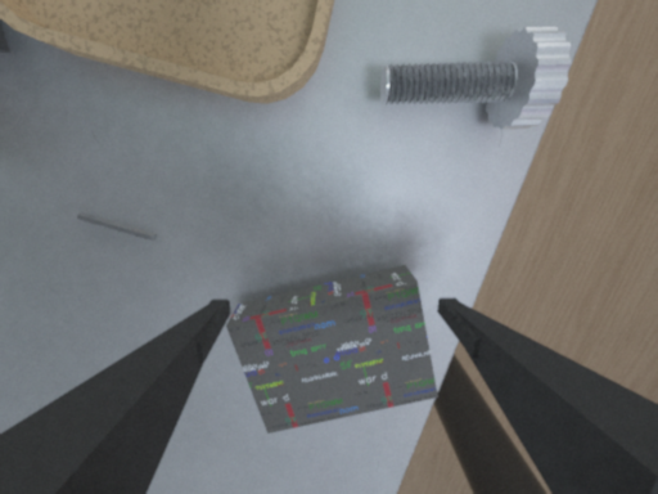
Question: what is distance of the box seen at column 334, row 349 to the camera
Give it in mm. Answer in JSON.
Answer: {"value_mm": 162}

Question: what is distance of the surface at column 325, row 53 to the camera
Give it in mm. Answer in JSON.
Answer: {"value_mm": 146}

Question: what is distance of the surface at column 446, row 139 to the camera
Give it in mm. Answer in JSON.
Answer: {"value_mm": 158}

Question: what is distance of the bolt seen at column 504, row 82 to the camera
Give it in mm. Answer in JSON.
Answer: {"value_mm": 127}

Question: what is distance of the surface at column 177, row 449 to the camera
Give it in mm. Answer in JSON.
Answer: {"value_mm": 212}

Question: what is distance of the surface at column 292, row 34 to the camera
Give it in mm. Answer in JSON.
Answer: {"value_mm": 141}

